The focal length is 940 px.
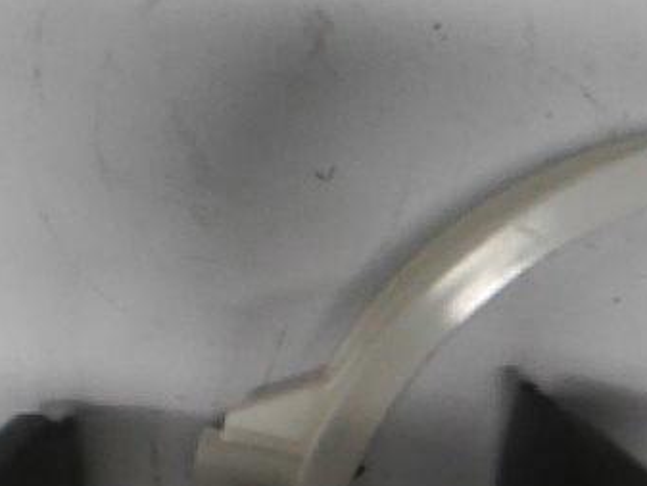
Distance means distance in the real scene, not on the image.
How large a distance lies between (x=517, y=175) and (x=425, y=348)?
0.090 ft

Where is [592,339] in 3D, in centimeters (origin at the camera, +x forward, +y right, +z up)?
(12.6, 3.5, -1.3)

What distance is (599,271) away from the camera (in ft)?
0.410

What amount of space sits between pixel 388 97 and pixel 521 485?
2.01 inches

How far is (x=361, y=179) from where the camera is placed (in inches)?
4.85

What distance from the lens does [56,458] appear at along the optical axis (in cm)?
11.2

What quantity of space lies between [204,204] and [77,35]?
0.027 meters

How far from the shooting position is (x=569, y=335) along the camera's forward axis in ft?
0.412

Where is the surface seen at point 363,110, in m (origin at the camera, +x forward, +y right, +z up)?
(0.122, 0.005, 0.017)

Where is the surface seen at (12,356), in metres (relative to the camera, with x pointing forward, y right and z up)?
(0.123, -0.041, -0.015)

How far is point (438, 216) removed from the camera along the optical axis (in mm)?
124

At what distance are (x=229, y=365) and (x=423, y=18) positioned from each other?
52 mm

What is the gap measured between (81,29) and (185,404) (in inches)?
1.99

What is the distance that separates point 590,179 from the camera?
11.5 cm

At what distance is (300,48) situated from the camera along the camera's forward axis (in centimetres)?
12.2

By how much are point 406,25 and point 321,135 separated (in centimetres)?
1.8

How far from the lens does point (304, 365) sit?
12.5cm

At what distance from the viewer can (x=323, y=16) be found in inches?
4.78
